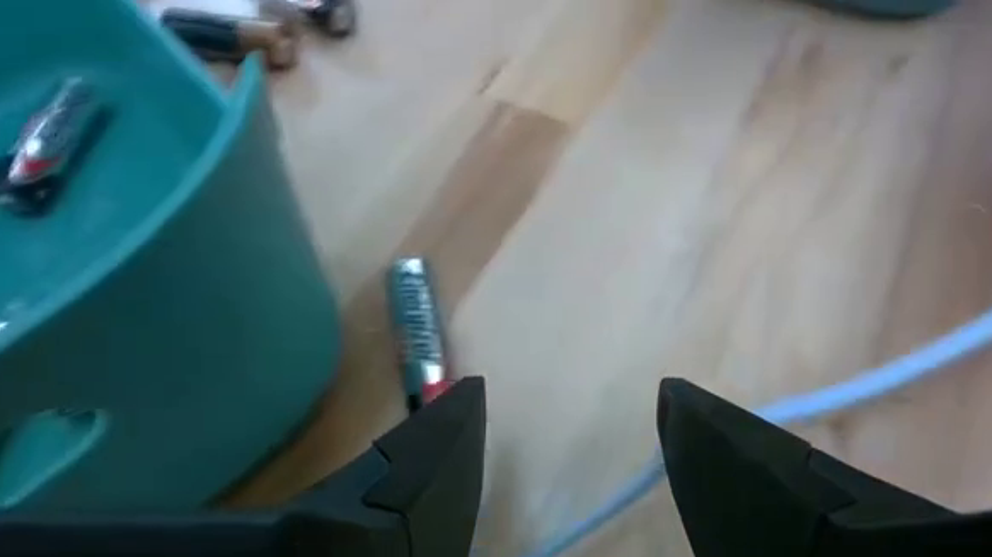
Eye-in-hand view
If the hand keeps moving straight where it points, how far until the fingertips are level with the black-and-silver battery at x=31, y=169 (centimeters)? 7.4
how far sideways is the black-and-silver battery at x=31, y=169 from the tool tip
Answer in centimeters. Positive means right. -16.0
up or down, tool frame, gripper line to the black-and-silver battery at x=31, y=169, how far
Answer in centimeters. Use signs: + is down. -3.9
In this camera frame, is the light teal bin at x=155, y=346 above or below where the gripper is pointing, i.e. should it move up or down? up
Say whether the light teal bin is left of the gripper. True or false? true
